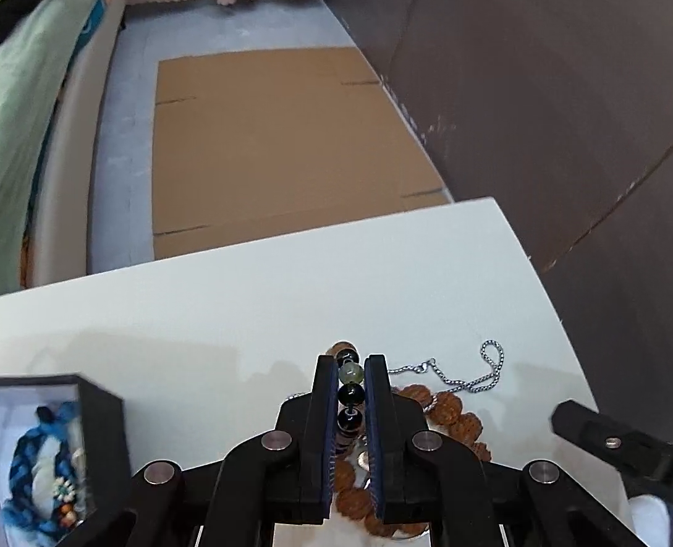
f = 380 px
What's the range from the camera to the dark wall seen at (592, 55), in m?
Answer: About 0.433 meters.
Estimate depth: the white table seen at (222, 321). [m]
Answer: About 0.214 meters.
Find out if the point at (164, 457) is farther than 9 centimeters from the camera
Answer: Yes.
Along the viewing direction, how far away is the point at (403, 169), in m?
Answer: About 0.918 meters.
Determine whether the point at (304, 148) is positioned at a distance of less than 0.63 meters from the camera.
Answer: No.
